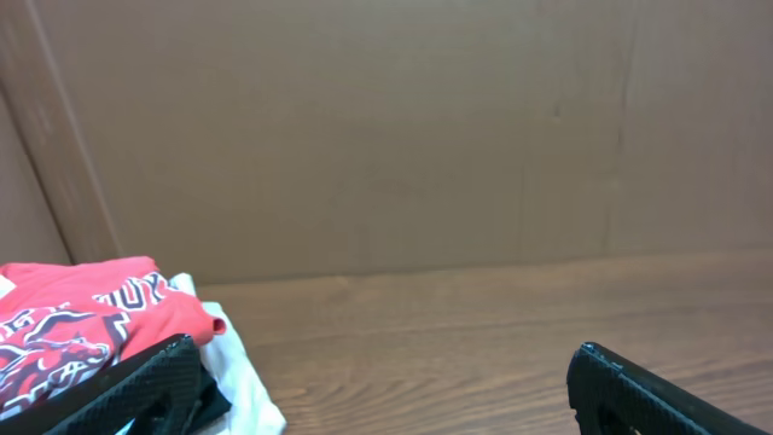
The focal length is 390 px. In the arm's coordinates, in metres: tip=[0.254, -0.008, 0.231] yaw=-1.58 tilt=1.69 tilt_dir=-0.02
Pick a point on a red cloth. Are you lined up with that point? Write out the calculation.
Red cloth: pixel (87, 313)
Going straight down, the gripper lands: below the picture
Error right in the picture ≈ -0.242 m
Error up in the picture ≈ 0.185 m
Picture right, in the arm's axes = (cos(yaw), sin(yaw)) = (cos(-1.58), sin(-1.58)) = (-0.009, -1.000)
Picture up, in the arm's axes = (-sin(yaw), cos(yaw)) = (1.000, -0.009)
Move = error right * picture right + error up * picture up = -0.242 * (-0.009, -1.000) + 0.185 * (1.000, -0.009) = (0.187, 0.240) m
Goal = tip + move = (0.254, -0.008) + (0.187, 0.240) = (0.441, 0.232) m
Distance to move = sqrt(0.187^2 + 0.240^2) = 0.304 m
Lined up (within 0.02 m)? 0.304 >= 0.02, so no
